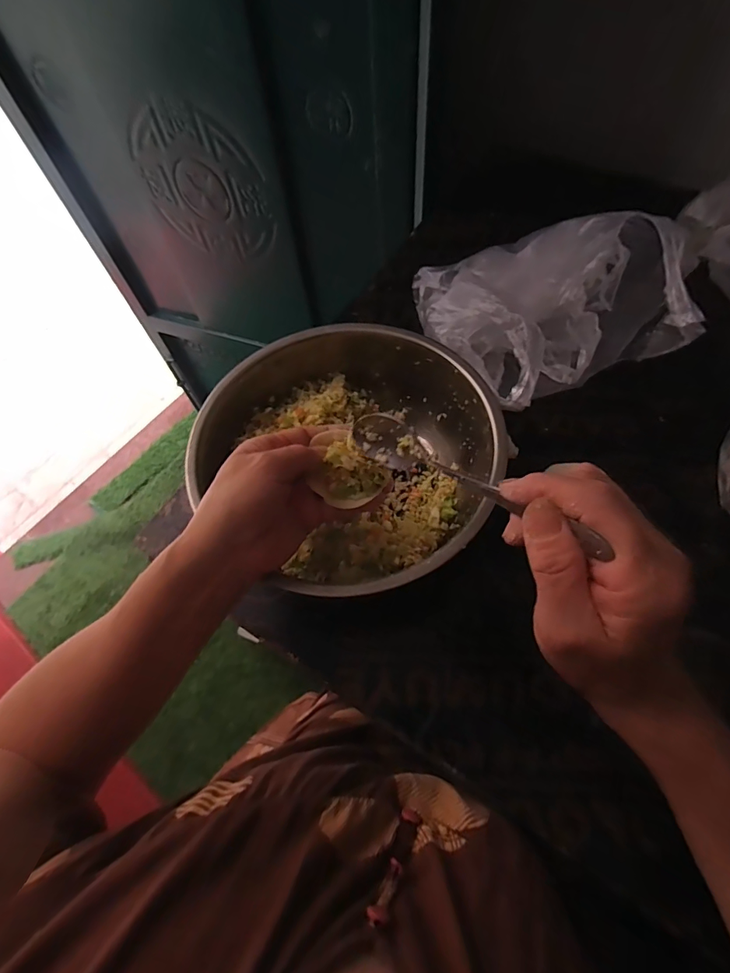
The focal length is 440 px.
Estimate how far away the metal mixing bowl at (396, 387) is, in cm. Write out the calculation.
Endpoints: (184, 457), (509, 457)
Physical size ≈ 28.4 cm
Size in pixels = 509 − 184 = 325 px
Distance = focal length × physical size ÷ size in pixels = 440 × 28.4 ÷ 325 = 38.4 cm
